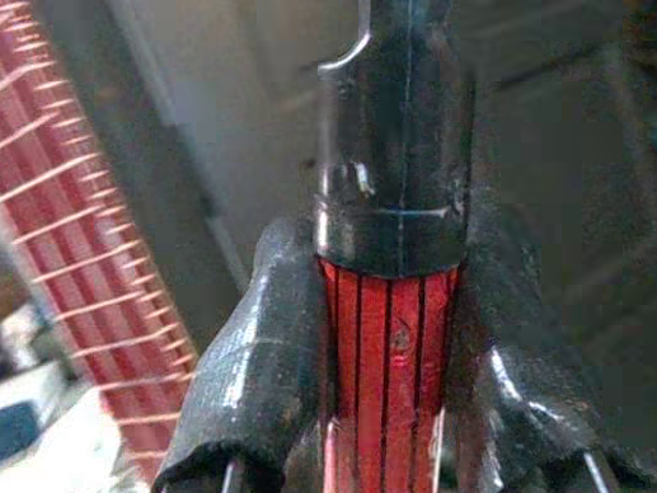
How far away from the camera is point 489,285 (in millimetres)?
70

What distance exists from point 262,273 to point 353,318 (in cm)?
1.4

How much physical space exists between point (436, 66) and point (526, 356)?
3.6 centimetres

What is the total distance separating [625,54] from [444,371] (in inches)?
40.93

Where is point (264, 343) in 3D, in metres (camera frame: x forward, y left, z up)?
(0.063, 0.008, -0.012)

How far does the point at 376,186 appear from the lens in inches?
2.59

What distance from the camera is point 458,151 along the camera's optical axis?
0.066 metres

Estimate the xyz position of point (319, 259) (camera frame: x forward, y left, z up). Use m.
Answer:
(0.076, 0.001, -0.002)

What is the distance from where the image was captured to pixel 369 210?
6.7 centimetres

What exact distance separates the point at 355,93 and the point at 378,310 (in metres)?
0.029

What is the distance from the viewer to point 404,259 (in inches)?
2.70

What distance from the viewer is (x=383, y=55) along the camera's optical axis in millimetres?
61

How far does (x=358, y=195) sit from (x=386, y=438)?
0.041 m

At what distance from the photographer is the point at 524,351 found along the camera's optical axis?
6.2 centimetres

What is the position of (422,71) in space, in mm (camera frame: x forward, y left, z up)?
(61, -11, 21)

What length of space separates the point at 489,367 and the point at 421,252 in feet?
0.055

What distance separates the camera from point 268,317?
0.066 metres

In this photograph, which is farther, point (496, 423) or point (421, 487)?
point (421, 487)

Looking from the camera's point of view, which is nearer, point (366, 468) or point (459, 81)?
point (459, 81)

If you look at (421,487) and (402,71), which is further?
(421,487)

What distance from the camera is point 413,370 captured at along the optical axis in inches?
3.01
